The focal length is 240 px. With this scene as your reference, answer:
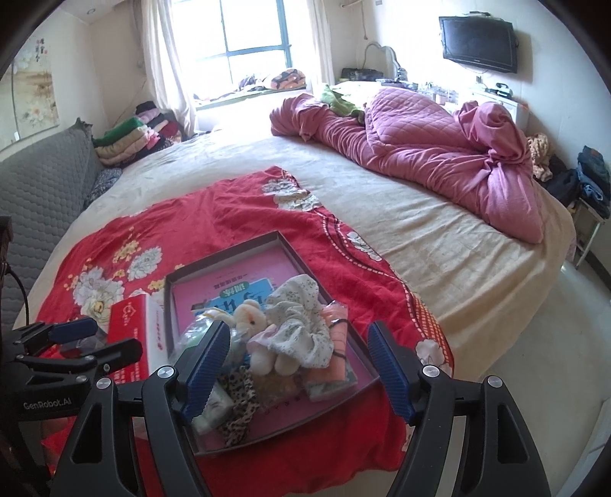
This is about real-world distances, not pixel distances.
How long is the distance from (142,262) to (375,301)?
50.1 cm

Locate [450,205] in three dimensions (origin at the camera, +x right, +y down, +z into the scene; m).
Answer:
(0.364, -0.139, 0.483)

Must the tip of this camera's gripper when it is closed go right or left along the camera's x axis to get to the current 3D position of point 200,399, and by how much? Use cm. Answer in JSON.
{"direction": "left", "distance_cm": 4.2}

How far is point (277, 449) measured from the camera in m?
0.19

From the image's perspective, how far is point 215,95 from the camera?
95.29 inches

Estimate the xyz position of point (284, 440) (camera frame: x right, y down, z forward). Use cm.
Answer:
(-1.7, 18.8, 19.6)

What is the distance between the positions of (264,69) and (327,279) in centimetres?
371.2

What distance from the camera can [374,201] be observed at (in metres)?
0.52

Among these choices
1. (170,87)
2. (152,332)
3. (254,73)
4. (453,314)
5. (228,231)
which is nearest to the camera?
(152,332)

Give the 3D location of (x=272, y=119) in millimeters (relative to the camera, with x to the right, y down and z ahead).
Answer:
(-140, -704, 1015)

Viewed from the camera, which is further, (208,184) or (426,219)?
(208,184)

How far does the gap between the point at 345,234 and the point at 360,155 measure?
0.40m

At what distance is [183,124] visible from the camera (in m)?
2.01

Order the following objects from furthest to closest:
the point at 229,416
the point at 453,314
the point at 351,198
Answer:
the point at 351,198
the point at 453,314
the point at 229,416

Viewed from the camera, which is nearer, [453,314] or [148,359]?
[148,359]

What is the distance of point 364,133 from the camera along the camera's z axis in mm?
731

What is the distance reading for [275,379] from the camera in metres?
0.21

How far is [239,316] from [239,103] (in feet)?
9.58

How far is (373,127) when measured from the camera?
72.2 centimetres

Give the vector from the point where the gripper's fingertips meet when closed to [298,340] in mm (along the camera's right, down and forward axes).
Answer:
(-3, 30, 63)

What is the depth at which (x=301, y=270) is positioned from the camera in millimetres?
374

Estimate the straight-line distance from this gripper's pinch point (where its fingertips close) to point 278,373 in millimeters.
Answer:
108

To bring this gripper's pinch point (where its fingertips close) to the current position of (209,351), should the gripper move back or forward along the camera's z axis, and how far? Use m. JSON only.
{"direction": "back", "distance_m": 0.035}

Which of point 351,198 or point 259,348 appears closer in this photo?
point 259,348

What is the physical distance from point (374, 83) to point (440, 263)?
8.798ft

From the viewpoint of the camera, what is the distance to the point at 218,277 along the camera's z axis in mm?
388

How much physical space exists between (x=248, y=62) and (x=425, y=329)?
383.1cm
